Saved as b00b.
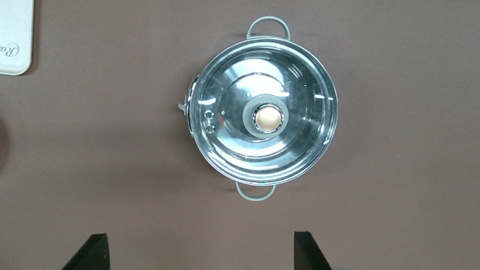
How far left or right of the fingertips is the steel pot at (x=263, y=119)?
right by 7.3 cm

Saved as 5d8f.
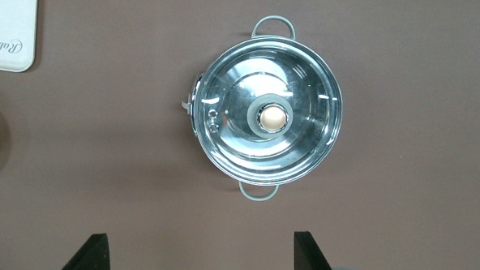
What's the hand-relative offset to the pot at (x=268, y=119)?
right by 8.1 cm, up by 3.3 cm, forward by 29.8 cm

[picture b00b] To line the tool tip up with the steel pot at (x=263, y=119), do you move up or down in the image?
up

